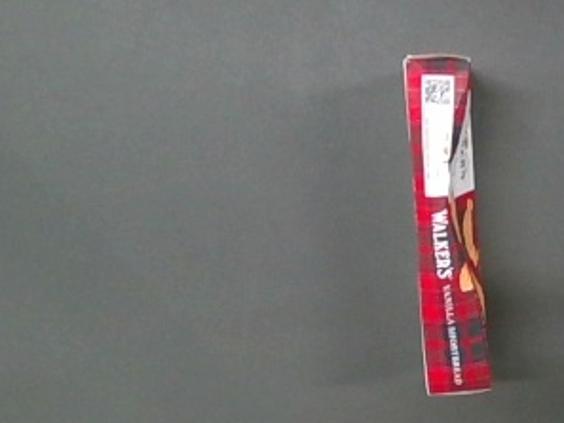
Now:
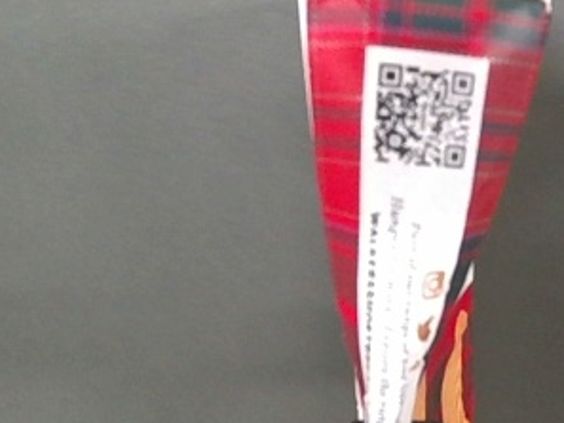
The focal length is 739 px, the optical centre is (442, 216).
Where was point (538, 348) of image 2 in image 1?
[554, 225]
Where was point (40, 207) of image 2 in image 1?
[304, 163]
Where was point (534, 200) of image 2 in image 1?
[546, 145]
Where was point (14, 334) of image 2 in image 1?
[286, 232]
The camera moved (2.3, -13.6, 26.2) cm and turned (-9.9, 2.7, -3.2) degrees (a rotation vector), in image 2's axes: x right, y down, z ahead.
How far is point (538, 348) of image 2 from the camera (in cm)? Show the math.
Same point in image 1: (554, 225)
Lens distortion: small
Corrected for the turn = (554, 225) rotated by (9.9, -2.7, 3.2) degrees = (523, 102)
Disparity in y = 102 - 348 = -246 px
Pixels from centre = 102 - 216 = -114 px
Depth = (focal length × move down - pixels from centre × move ahead) / disparity = (739 × (-13.6) - (-114) × 26.2) / (-246) = (-10050.4 - (-2986.8)) / (-246) = -7063.6 / (-246) = 28.7 cm
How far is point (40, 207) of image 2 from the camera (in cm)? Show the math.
Same point in image 1: (304, 163)
Lens distortion: small
Corrected for the turn = (304, 163) rotated by (9.9, -2.7, 3.2) degrees = (270, 21)
Disparity in x = 270 - 40 = 230 px
Pixels from centre = 270 - 442 = -172 px
Depth = (focal length × move right - pixels from centre × move ahead) / disparity = (739 × 2.3 - (-172) × 26.2) / 230 = (1699.7 - (-4506.4)) / 230 = 6206.1 / 230 = 27.0 cm
